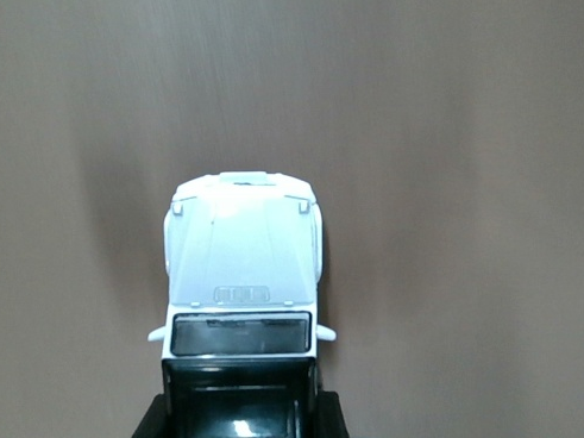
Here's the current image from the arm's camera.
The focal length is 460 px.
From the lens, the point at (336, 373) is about 17.7 cm away.
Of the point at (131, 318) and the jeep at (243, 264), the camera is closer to the jeep at (243, 264).
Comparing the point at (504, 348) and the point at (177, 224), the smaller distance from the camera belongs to the point at (177, 224).
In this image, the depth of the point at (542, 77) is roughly 17.1 cm.
